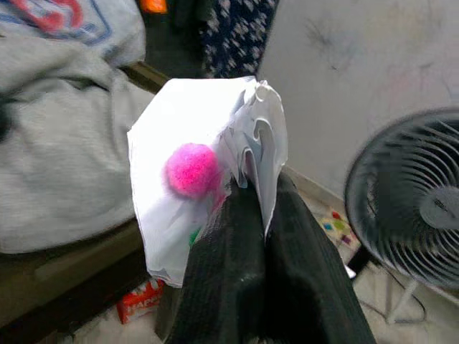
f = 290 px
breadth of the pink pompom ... 2.0cm
